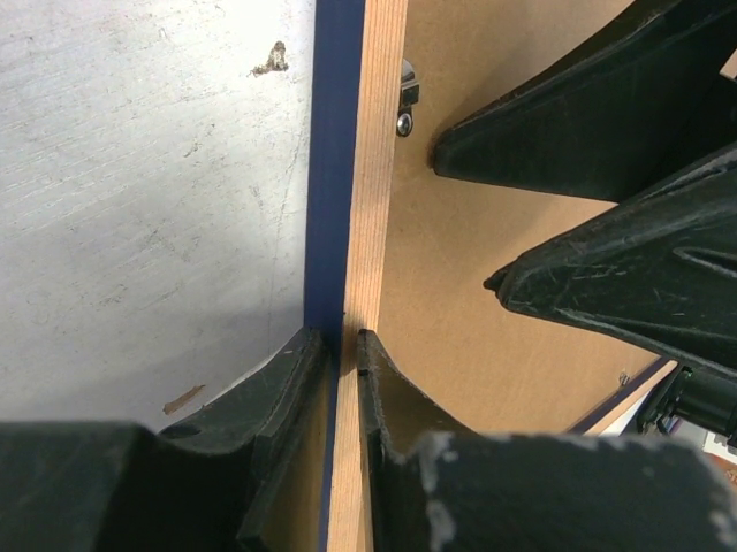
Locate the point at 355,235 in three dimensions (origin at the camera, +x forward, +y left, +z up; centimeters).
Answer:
(13.7, 0.4, 1.1)

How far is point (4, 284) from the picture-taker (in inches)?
3.84

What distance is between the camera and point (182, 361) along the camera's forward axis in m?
0.13

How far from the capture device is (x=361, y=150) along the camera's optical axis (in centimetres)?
13.1

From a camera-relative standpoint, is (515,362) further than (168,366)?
Yes

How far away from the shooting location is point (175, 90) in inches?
4.34

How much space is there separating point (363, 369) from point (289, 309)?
0.167 feet

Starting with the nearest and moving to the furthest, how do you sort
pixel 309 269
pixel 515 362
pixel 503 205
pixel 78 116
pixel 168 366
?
1. pixel 78 116
2. pixel 168 366
3. pixel 309 269
4. pixel 503 205
5. pixel 515 362

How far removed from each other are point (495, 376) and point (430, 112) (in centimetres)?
13.7

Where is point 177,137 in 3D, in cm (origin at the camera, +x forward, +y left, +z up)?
(11.3, 4.4, 3.2)

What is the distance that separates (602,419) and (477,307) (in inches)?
8.92

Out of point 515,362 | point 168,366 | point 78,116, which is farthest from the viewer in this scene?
point 515,362

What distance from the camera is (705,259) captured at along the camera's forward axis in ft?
0.35

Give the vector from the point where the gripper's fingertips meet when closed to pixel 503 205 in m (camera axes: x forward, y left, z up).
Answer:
(0.051, -0.063, 0.047)

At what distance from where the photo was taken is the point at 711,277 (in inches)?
4.30

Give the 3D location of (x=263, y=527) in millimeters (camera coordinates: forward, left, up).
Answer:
(60, 13, -31)

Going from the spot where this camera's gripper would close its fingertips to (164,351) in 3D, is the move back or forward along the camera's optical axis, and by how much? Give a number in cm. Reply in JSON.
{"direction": "back", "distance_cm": 2.2}

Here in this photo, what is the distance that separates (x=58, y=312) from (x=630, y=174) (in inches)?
6.86

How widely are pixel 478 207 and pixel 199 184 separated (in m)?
0.11

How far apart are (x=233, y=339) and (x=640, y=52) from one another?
0.14 meters

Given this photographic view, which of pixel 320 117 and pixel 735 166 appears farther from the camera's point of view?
pixel 320 117

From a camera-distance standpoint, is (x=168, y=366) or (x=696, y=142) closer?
(x=168, y=366)

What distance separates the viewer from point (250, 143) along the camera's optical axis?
0.13 meters

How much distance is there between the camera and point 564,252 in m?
0.11

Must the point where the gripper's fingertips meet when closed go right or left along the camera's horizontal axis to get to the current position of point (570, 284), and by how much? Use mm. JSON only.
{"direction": "right", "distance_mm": 53}

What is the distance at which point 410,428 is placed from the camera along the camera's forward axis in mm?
76

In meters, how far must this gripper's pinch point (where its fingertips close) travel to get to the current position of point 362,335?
0.02
